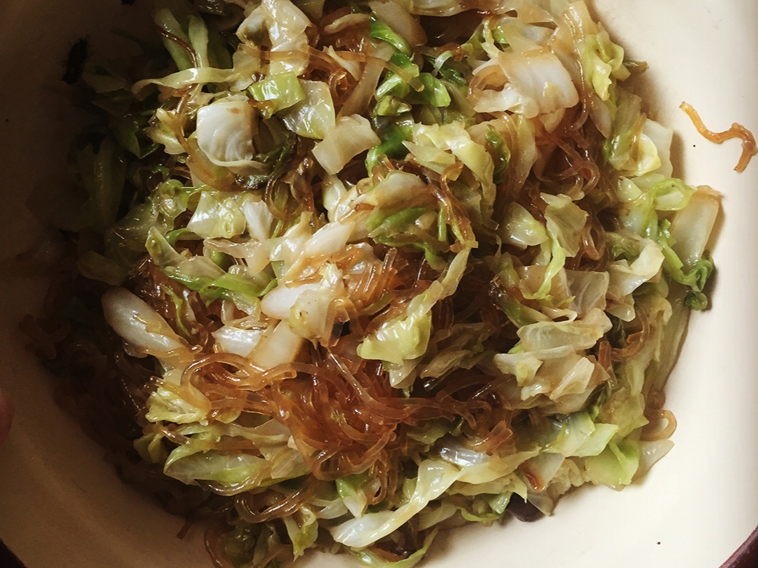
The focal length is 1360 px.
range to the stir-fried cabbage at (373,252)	33.3 cm
